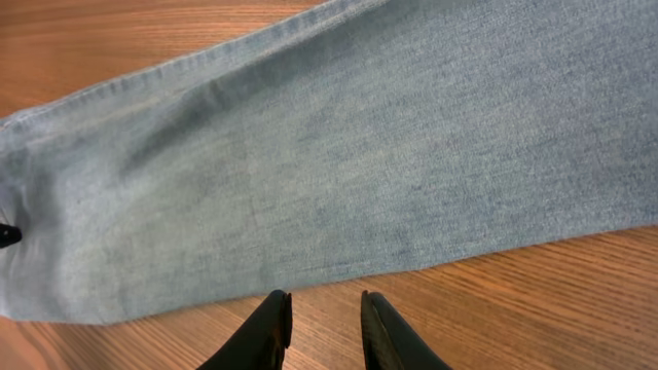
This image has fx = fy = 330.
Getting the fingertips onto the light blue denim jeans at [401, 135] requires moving four centimetres right, one centimetre up and twelve centimetres forward.
